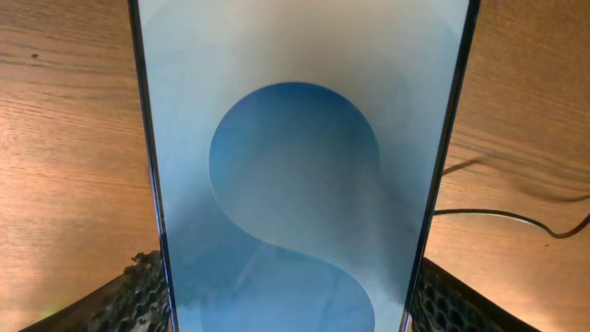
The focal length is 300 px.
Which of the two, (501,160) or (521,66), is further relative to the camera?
(501,160)

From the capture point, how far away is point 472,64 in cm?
20.4

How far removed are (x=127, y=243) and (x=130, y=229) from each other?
0.65 inches

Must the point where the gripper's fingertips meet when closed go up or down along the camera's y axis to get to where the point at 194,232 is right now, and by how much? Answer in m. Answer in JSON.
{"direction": "up", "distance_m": 0.017}

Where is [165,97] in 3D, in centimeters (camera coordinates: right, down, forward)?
(-2.8, -1.5, 6.4)

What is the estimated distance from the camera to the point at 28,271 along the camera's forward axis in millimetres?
249

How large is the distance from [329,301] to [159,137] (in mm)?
62

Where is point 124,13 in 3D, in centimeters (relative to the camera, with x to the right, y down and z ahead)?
(-9.1, -8.2, 15.8)

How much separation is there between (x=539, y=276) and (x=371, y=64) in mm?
468

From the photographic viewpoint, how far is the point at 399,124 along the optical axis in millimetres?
68

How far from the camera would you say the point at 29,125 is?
0.601ft

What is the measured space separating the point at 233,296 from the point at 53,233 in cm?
22.8

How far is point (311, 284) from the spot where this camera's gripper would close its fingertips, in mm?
14

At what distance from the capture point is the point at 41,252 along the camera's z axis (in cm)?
24.0

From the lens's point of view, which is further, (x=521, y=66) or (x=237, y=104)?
(x=521, y=66)

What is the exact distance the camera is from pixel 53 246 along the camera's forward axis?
238 millimetres

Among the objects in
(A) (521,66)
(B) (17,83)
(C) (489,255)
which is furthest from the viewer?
(C) (489,255)

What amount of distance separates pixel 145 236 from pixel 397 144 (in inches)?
9.39

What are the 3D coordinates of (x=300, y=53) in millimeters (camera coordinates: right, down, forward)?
(1, -23, 62)

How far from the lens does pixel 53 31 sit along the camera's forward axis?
0.158 meters

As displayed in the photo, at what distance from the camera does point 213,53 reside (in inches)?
2.42

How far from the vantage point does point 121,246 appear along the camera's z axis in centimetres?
24.8

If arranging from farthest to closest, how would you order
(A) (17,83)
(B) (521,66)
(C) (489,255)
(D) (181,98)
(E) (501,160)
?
1. (C) (489,255)
2. (E) (501,160)
3. (B) (521,66)
4. (A) (17,83)
5. (D) (181,98)

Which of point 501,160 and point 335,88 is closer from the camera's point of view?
point 335,88

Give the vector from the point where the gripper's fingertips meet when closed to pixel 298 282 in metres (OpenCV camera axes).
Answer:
(0.002, -0.002, -0.013)

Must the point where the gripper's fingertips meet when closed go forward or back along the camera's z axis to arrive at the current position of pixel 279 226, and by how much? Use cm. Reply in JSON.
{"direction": "back", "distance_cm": 2.0}

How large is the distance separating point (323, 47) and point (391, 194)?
0.125 feet
